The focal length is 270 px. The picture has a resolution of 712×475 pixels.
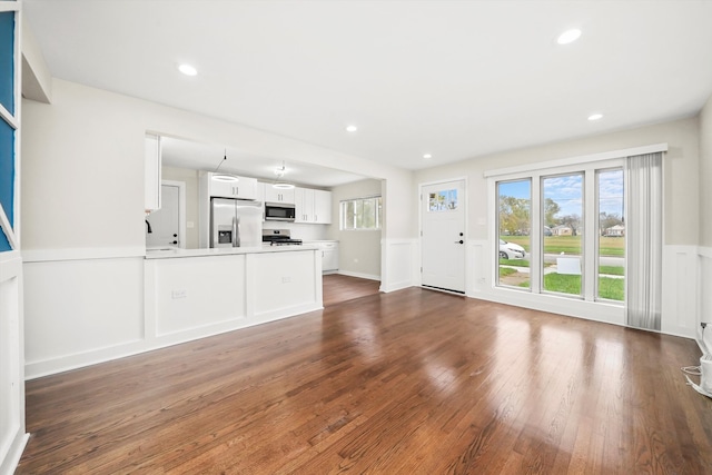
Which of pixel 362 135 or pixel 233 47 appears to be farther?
pixel 362 135

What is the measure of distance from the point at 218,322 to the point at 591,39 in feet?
13.3

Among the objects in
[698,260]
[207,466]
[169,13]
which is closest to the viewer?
[207,466]

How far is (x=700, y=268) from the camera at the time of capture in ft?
9.53

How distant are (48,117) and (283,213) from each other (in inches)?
174

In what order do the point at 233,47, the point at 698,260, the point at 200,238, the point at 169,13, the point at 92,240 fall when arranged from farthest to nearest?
1. the point at 200,238
2. the point at 698,260
3. the point at 92,240
4. the point at 233,47
5. the point at 169,13

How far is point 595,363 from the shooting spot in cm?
241

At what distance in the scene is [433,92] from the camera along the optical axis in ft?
8.30

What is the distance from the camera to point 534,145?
405 cm

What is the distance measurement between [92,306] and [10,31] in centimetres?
199

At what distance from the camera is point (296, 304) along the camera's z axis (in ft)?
12.6

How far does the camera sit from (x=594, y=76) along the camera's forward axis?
223 cm

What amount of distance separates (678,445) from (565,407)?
48 cm

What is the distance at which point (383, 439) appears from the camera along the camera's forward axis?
1.52m

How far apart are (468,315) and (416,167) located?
119 inches

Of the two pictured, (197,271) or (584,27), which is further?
(197,271)

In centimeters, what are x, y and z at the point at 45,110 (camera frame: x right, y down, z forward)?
(-253, -103, 223)

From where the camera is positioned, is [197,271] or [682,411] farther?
[197,271]

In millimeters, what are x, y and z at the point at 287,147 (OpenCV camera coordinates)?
(-930, -1225, 3734)

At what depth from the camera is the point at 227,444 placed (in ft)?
4.87

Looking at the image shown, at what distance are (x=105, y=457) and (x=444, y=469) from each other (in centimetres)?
170

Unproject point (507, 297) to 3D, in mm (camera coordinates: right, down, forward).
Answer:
(2435, 963, 4406)

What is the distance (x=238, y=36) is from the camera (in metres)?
1.82
